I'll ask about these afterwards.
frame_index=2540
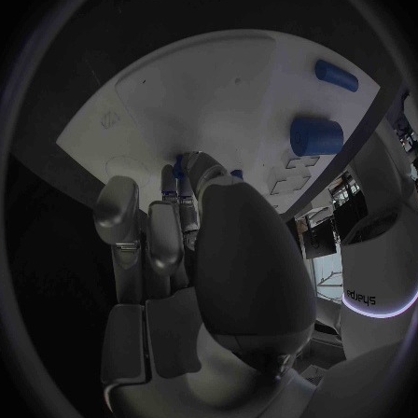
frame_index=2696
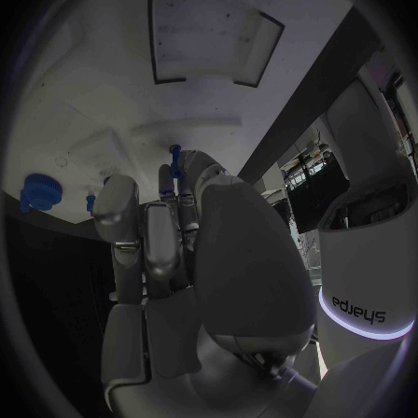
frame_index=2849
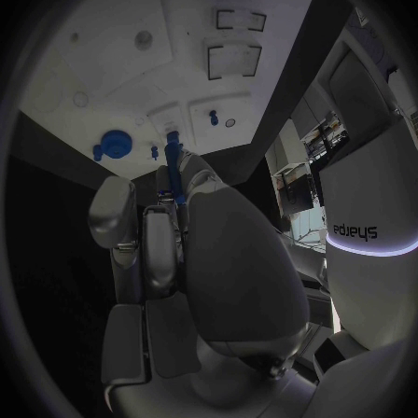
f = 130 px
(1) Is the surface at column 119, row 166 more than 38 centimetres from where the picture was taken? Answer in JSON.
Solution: {"result": false}
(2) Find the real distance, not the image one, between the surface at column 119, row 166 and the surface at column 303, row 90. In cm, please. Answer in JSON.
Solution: {"result_cm": 44.5}
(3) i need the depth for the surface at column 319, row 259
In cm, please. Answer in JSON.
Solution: {"result_cm": 36.2}
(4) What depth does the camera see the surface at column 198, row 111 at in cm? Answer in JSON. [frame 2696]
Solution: {"result_cm": 9.9}
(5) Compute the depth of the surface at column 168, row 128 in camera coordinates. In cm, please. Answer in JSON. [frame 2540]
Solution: {"result_cm": 9.1}
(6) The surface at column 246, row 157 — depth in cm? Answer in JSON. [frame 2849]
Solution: {"result_cm": 43.0}
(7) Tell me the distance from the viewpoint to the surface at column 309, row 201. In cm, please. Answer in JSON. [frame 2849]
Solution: {"result_cm": 124.1}
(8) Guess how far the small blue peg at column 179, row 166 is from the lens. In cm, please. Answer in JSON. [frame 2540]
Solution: {"result_cm": 11.4}
